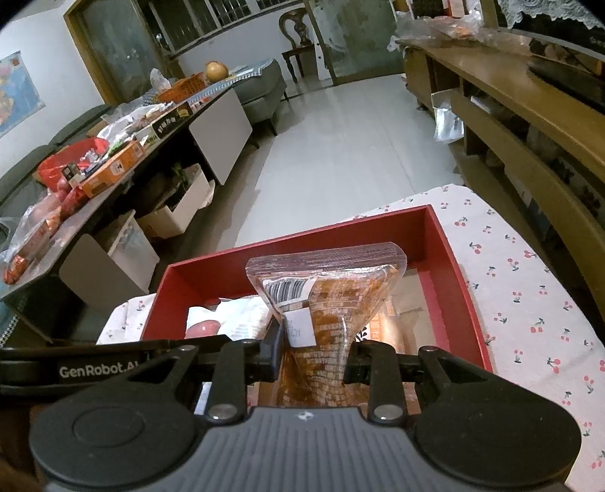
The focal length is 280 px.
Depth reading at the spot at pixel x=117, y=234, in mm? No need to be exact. 570 millimeters
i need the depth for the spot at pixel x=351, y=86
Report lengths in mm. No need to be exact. 1907 millimeters
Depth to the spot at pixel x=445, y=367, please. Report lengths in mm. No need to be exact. 79 millimeters
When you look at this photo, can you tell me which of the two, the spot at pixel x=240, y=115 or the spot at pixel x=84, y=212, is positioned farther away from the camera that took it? the spot at pixel x=240, y=115
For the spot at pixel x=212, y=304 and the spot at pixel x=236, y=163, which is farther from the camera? the spot at pixel x=236, y=163
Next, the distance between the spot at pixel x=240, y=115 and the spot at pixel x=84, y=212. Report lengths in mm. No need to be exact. 1004 millimeters
